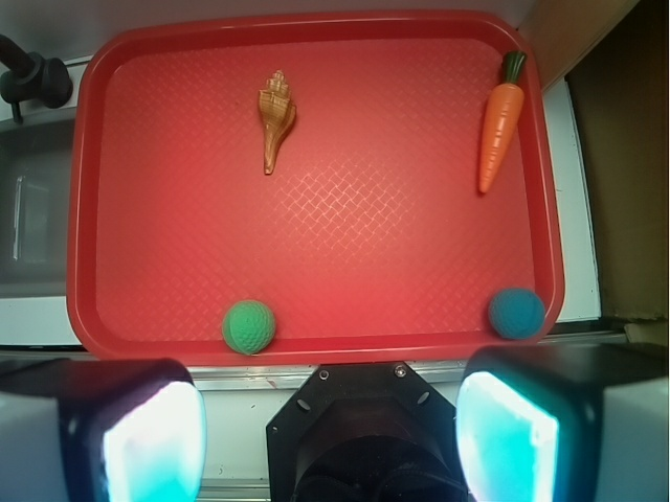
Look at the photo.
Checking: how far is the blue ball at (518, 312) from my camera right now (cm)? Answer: 27.2cm
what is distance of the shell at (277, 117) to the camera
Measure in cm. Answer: 29.8cm
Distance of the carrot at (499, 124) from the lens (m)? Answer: 0.296m
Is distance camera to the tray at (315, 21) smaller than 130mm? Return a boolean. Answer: False
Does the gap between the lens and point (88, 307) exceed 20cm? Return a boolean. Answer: True
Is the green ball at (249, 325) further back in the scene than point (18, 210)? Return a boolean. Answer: False
